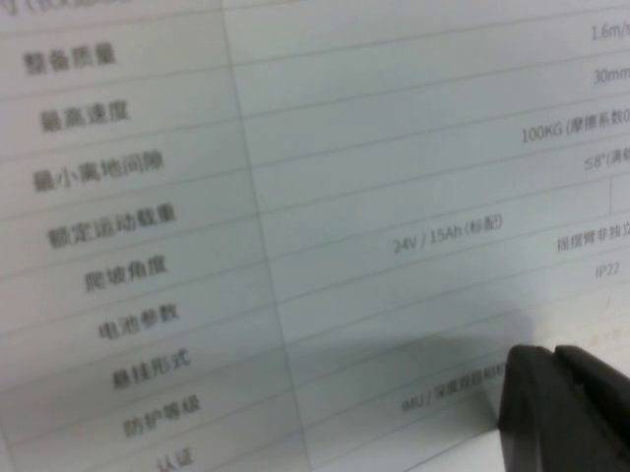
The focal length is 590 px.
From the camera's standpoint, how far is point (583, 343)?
12.0 cm

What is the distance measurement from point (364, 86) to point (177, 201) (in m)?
0.04

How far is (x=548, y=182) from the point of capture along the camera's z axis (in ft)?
0.37

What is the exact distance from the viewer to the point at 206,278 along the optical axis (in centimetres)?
9.6

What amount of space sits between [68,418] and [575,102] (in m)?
0.10

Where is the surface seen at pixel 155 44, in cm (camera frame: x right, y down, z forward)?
(-2.3, -3.0, 8.9)

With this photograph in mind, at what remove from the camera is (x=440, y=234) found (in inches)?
4.22

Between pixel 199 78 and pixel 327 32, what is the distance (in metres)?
0.02

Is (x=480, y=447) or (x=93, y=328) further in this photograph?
(x=480, y=447)

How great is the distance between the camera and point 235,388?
10.0 centimetres

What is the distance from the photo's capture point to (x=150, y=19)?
89 millimetres

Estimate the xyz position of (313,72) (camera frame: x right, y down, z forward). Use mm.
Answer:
(0, -28, 96)

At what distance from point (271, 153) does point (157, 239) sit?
0.02 m

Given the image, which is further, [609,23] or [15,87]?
[609,23]

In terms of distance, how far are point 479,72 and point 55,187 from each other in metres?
0.07

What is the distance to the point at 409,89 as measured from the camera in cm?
10.1

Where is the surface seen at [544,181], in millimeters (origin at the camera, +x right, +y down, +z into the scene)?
(44, -12, 112)

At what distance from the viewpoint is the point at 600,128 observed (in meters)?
0.11

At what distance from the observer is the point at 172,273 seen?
94 millimetres
